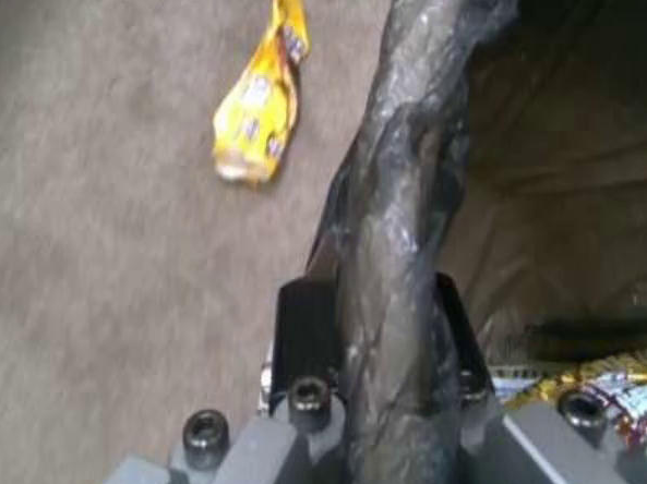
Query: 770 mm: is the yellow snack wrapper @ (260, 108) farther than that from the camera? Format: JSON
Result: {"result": false}
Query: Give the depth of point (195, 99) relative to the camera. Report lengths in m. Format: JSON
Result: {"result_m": 0.579}
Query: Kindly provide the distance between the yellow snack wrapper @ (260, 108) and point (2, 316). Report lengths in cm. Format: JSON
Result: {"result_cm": 28.1}
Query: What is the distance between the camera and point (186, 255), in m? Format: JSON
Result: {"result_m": 0.497}
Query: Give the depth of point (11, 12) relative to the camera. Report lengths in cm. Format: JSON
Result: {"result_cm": 59.5}
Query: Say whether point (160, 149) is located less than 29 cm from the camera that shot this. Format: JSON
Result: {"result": false}
